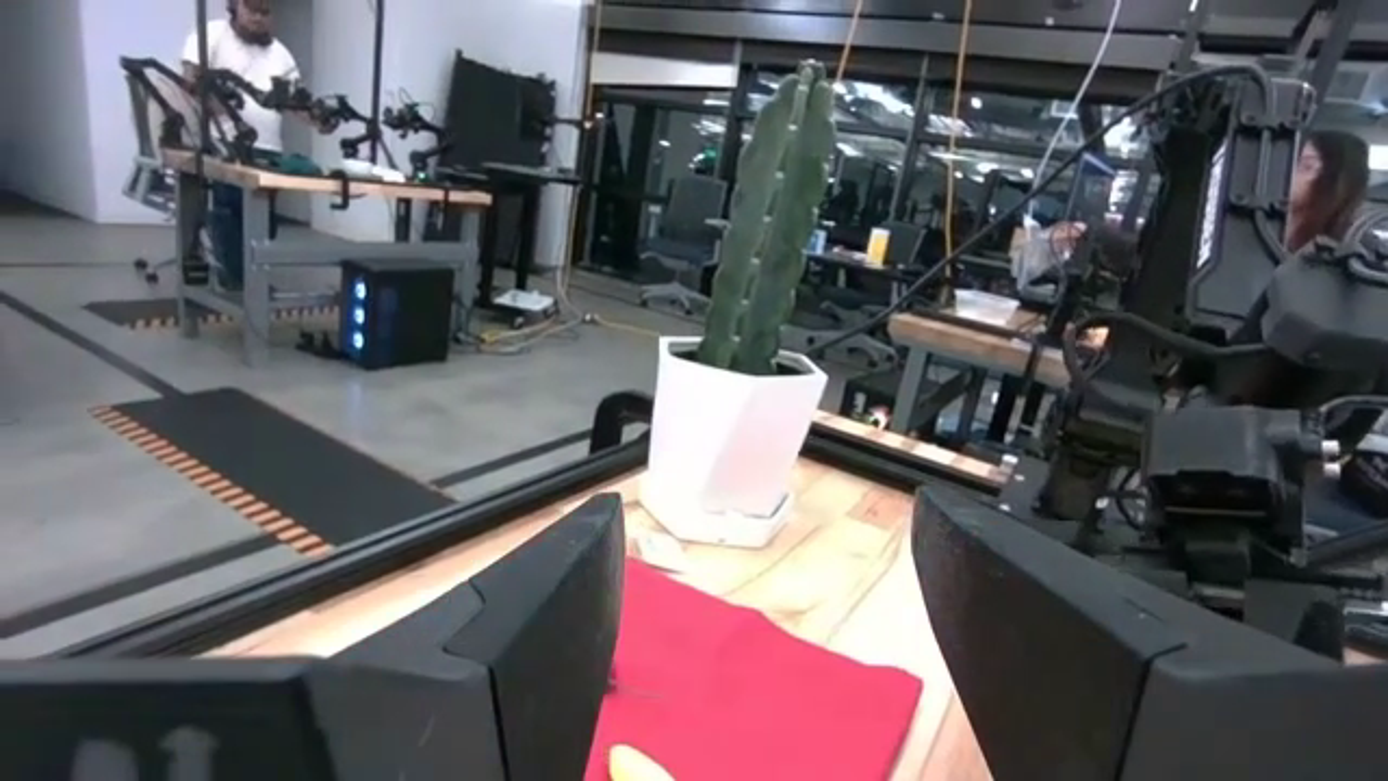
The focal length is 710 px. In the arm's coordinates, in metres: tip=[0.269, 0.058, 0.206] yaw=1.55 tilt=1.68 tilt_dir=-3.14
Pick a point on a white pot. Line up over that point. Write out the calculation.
White pot: at (738, 413)
Going straight down, the gripper lands: below the image
Error right in the image ≈ 0.033 m
Error up in the image ≈ 0.402 m
Image right, in the arm's axes = (cos(yaw), sin(yaw)) = (cos(1.55), sin(1.55)) = (0.021, 1.000)
Image up, in the arm's axes = (-sin(yaw), cos(yaw)) = (-1.000, 0.021)
Move = error right × image right + error up × image up = 0.033 × (0.021, 1.000) + 0.402 × (-1.000, 0.021) = (-0.401, 0.041) m
Target = tip + move = (0.269, 0.058) + (-0.401, 0.041) = (-0.132, 0.099) m
Distance to move = √((-0.401)² + 0.041²) = 0.403 m
Already lined up (within 0.02 m)? 0.403 ≥ 0.02, so no
